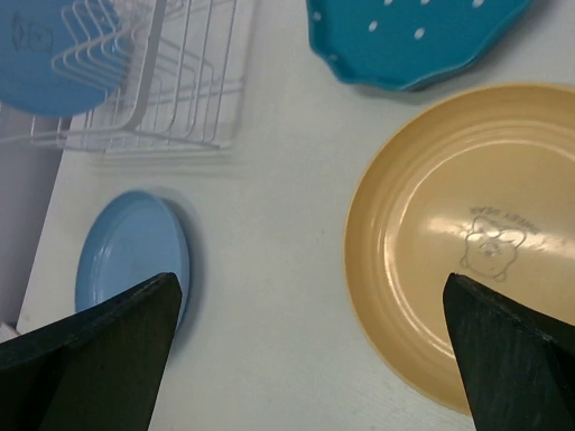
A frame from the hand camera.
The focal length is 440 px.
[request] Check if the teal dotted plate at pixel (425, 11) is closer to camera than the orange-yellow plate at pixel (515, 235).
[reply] No
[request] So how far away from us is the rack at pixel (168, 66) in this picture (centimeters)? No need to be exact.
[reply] 54 cm
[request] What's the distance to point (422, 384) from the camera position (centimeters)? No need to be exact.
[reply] 27 cm
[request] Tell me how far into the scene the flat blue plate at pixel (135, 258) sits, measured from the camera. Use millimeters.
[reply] 514 mm
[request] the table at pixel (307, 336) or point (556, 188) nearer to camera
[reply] Point (556, 188)
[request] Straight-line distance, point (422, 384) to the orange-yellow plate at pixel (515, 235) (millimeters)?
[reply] 109 mm
